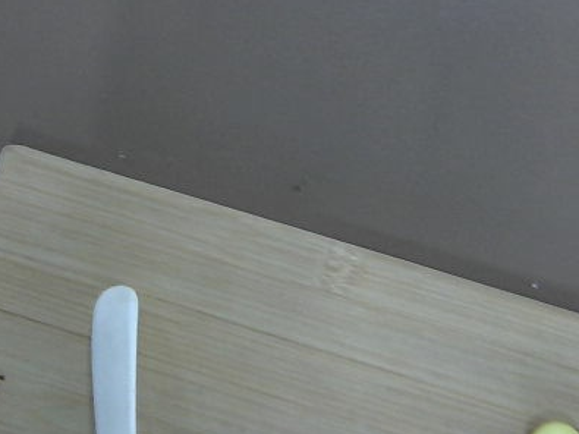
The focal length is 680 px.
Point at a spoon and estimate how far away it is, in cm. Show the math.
Pixel: (117, 305)
Edge pixels: (94, 400), (135, 398)
Size in pixels = √((135 - 94)² + (400 - 398)²) = 41 px
Physical size ≈ 1.6 cm
Depth = focal length × physical size / size in pixels = 680 × 1.6 / 41 = 26.5 cm
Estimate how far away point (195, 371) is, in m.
0.266
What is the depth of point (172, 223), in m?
0.269
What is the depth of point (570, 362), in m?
0.263
